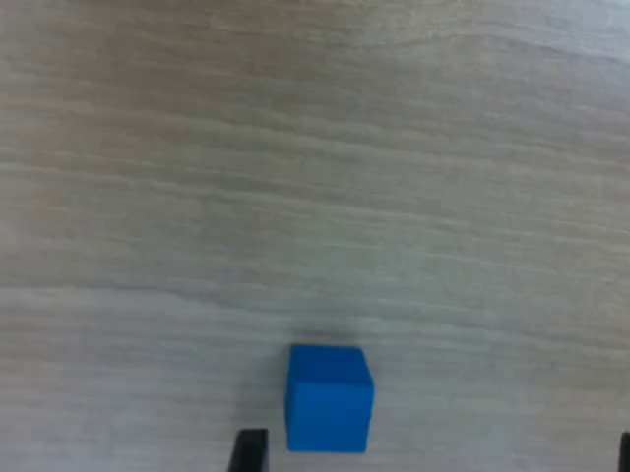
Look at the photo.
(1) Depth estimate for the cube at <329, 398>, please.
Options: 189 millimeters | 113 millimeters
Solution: 189 millimeters
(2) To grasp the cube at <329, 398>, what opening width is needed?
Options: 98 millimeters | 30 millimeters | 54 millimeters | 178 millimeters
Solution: 30 millimeters
